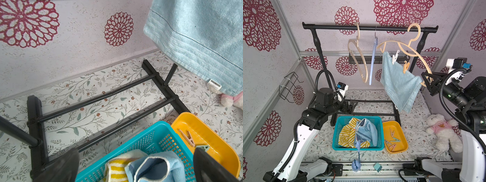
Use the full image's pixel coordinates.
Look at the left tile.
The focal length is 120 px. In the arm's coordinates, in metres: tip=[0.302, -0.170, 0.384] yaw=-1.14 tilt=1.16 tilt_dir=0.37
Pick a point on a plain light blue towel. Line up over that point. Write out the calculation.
Plain light blue towel: at (234, 26)
Where the gripper would land: (122, 178)
Error right in the picture ≈ 0.211 m
Error up in the picture ≈ 0.239 m
Picture right, in the arm's axes = (cos(yaw), sin(yaw)) = (cos(-1.14), sin(-1.14)) = (0.418, -0.909)
Picture up, in the arm's axes = (-sin(yaw), cos(yaw)) = (0.909, 0.418)
Move = error right × picture right + error up × picture up = 0.211 × (0.418, -0.909) + 0.239 × (0.909, 0.418) = (0.305, -0.092) m
Goal = tip + move = (0.302, -0.170) + (0.305, -0.092) = (0.607, -0.262) m
Distance to move = √(0.305² + (-0.092)²) = 0.319 m
Lined up before the move (within 0.02 m)? 0.319 ≥ 0.02, so no
